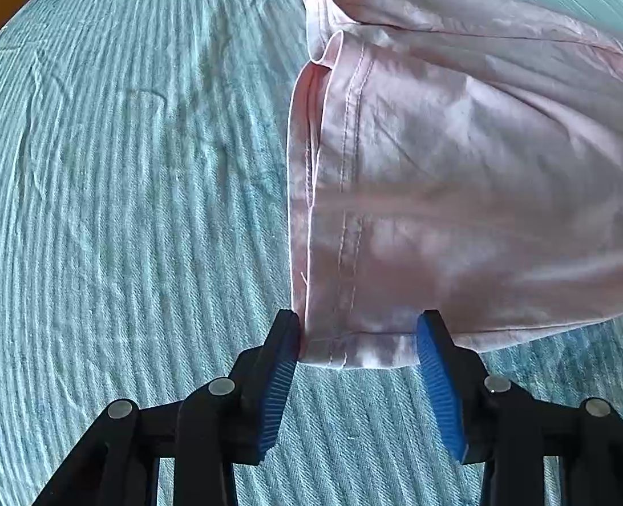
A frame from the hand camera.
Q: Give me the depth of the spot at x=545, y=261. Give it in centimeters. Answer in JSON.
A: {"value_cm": 12.6}
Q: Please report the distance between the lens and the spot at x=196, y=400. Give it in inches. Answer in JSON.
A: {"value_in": 2.9}
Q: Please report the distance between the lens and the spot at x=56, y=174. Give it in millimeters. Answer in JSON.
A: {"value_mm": 149}
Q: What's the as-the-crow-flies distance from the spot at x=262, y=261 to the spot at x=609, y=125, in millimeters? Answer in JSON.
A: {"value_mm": 229}
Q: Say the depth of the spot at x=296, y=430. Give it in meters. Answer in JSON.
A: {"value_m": 0.110}
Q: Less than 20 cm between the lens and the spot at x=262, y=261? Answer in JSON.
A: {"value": true}
